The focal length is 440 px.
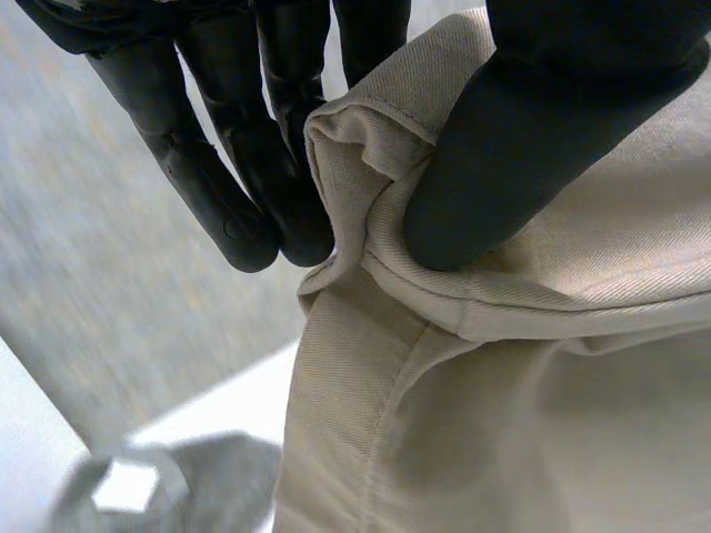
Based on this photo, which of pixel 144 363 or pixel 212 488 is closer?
pixel 212 488

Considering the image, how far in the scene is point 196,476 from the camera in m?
0.471

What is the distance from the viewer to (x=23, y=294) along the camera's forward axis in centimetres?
63.3

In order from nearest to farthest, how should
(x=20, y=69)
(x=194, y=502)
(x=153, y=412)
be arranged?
(x=194, y=502)
(x=20, y=69)
(x=153, y=412)

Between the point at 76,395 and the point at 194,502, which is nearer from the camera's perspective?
the point at 194,502

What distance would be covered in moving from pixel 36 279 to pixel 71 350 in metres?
0.120

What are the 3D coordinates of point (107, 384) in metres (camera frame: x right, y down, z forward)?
(-0.399, 0.184, 0.692)

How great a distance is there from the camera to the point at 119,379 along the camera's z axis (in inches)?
27.40

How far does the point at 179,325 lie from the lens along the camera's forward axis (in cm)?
71.0

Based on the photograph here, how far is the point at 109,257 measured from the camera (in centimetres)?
65.8

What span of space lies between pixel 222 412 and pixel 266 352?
14.1cm

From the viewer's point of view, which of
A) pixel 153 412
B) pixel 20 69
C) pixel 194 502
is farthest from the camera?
pixel 153 412

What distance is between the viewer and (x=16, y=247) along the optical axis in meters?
0.620

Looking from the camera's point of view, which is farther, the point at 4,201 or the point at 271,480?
the point at 4,201

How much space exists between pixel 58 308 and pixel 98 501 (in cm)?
35.1

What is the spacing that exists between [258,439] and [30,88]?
56.4 cm

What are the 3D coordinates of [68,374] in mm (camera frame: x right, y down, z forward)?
(-448, 163, 672)

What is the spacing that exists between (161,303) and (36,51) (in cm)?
38.7

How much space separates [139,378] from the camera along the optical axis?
705mm

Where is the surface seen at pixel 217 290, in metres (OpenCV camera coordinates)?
(-0.229, 0.033, 0.718)

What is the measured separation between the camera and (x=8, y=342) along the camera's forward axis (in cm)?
64.0

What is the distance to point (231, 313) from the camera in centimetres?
73.2

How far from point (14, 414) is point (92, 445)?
128 mm
